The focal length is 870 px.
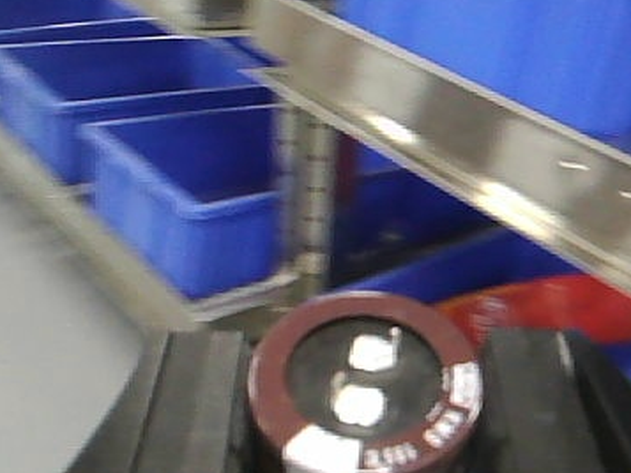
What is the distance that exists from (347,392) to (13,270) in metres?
1.95

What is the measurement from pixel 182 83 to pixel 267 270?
2.486ft

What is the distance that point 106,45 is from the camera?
1.89 meters

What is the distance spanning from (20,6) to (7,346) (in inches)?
36.27

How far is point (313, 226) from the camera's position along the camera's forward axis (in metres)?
1.13

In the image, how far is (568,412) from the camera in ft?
0.33

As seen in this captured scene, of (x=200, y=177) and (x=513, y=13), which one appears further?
(x=200, y=177)

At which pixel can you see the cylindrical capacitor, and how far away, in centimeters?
(364, 426), 10.6 centimeters

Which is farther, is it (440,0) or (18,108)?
(18,108)

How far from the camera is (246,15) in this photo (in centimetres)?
111.8

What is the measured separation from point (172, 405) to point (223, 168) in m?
1.58

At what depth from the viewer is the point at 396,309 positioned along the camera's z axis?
11.8 cm

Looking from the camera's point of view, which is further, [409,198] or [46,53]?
[46,53]

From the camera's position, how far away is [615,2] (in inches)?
24.97

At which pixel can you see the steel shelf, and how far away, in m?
(592, 221), 0.684 m

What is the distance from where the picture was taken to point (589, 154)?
26.33 inches

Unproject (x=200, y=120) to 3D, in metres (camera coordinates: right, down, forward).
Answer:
(-0.208, -0.211, 1.594)

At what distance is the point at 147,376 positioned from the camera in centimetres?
10.7

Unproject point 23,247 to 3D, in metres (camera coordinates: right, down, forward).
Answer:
(-0.648, 0.022, 2.016)
